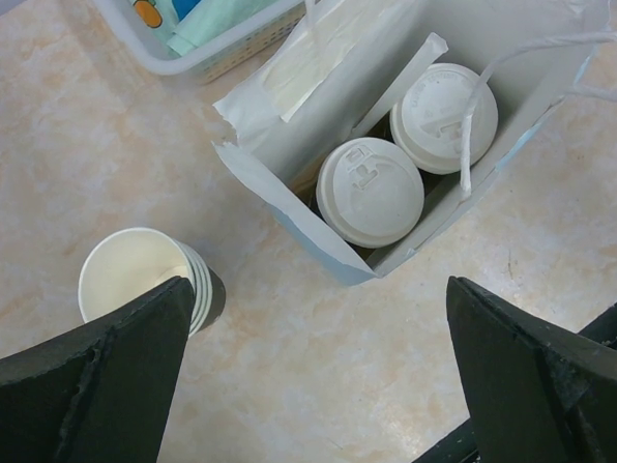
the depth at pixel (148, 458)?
Roughly 113 mm from the viewpoint.
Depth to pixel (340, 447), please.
Around 449 mm.
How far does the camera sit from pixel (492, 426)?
It's roughly 109 mm from the lens.
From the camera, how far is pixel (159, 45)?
Pixel (159, 45) sits about 473 mm away.
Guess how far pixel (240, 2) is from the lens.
The camera is 421 mm from pixel (240, 2).
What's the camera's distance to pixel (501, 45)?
It's 338 mm away.
